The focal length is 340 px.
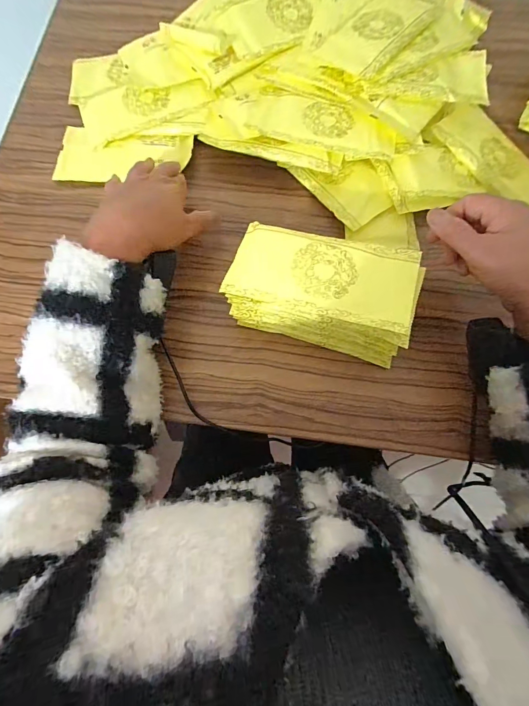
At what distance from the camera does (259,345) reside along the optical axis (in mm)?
386

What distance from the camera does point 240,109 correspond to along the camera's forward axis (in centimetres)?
41.7

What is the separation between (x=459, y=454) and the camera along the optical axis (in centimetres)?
35.0

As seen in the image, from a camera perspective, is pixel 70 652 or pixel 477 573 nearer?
pixel 70 652

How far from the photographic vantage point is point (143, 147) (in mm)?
441

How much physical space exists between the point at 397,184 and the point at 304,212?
11.1 cm

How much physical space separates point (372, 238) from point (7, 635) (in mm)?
427

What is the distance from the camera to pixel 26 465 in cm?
26.5

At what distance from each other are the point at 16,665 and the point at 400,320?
0.31 meters

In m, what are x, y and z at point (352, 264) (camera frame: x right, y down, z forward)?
(0.082, -0.083, 0.320)

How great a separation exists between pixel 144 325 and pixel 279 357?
14.7 cm

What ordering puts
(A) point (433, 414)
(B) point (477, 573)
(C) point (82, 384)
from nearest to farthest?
(B) point (477, 573) → (C) point (82, 384) → (A) point (433, 414)

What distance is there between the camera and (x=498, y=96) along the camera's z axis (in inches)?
19.73

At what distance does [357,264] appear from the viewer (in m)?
0.32

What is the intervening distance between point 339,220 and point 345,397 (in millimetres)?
210

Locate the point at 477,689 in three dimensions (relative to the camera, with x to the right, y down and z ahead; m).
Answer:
(0.084, 0.132, 0.135)

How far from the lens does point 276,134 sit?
0.40m

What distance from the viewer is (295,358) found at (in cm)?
37.7

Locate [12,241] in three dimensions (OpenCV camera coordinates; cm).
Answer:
(-31.1, -13.7, 42.3)

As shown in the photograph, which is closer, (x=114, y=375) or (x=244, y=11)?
(x=114, y=375)

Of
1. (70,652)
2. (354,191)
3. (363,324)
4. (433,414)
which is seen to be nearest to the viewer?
(70,652)

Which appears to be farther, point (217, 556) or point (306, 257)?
point (306, 257)

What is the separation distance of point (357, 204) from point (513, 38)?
0.43 m
